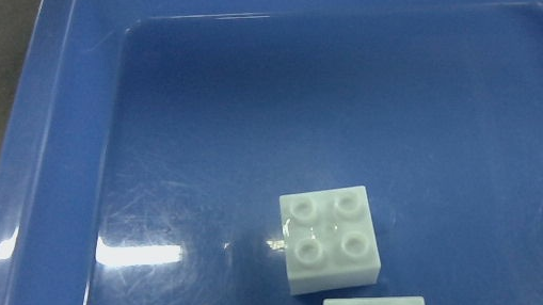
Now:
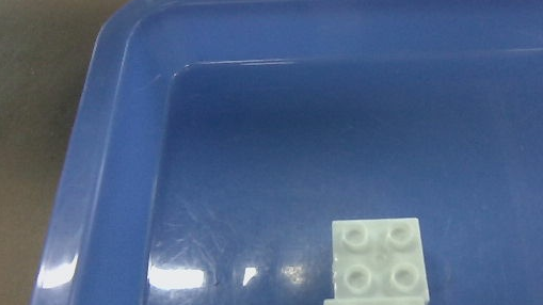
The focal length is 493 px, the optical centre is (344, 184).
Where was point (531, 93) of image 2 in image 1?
[482, 47]
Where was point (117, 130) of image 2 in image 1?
[67, 86]
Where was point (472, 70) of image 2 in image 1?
[425, 25]
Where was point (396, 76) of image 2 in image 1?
[350, 31]
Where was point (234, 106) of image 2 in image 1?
[187, 62]
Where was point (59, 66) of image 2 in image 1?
[8, 24]
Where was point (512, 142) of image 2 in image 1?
[462, 95]
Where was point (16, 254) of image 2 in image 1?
out of view
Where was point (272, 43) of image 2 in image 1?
out of view
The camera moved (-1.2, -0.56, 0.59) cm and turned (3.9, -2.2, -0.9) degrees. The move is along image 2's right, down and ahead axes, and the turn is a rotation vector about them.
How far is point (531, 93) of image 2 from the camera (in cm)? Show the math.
In image 1: (482, 47)
Lens distortion: small
Without the rotation = (482, 47) rotated by (-3.9, 2.2, 0.9) degrees = (502, 83)
Shift in x = 502 - 531 = -29 px
Pixels from centre = 502 - 344 = 158 px
Depth = (focal length * move right - pixels from centre * move ahead) / shift = (493 * (-1.2) - 158 * 0.59) / (-29) = (-591.6 - 93.22) / (-29) = -684.82 / (-29) = 23.6 cm
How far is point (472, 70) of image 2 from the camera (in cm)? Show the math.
In image 1: (425, 25)
Lens distortion: small
Without the rotation = (425, 25) rotated by (-3.9, 2.2, 0.9) degrees = (445, 62)
Shift in x = 445 - 472 = -27 px
Pixels from centre = 445 - 344 = 101 px
Depth = (focal length * move right - pixels from centre * move ahead) / shift = (493 * (-1.2) - 101 * 0.59) / (-27) = (-591.6 - 59.59) / (-27) = -651.19 / (-27) = 24.1 cm
